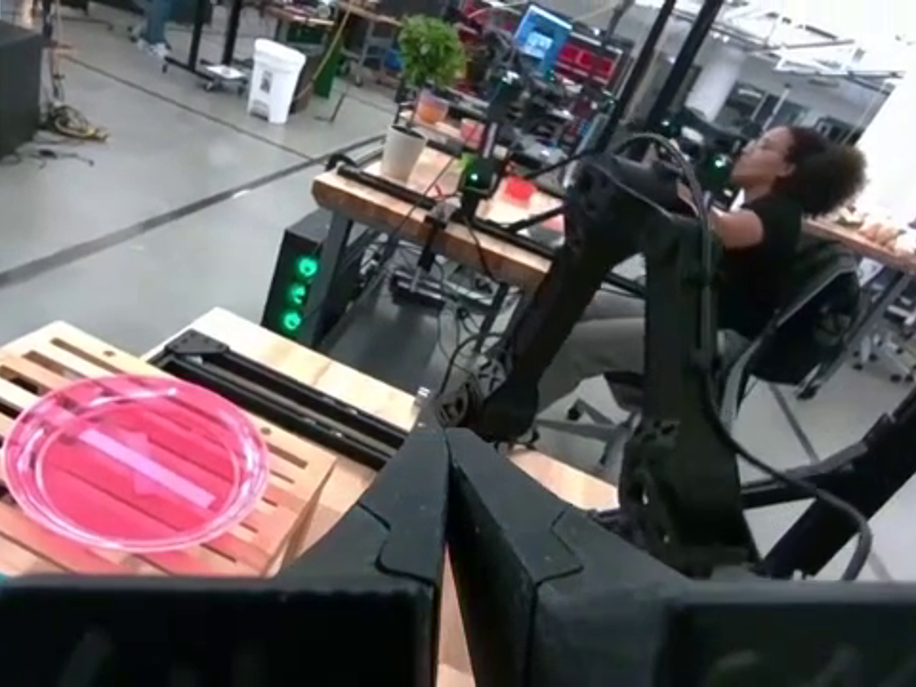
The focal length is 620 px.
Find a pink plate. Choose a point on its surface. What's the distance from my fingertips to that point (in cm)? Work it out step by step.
Where the fingertips would meet: at (450, 456), depth ≈ 11.0 cm
Pink plate: at (132, 449), depth ≈ 40.1 cm
Ahead = object depth - fingertip depth = 40.1 - 11.0 = 29.1 cm
Right of the fingertips ≈ -18.0 cm
Down from the fingertips ≈ 4.7 cm
Distance = √(ahead² + right² + down²) = √(29.1² + (-18.0)² + 4.7²) = 34.5 cm
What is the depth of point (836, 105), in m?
4.326
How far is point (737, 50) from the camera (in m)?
4.490
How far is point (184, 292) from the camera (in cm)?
262.3
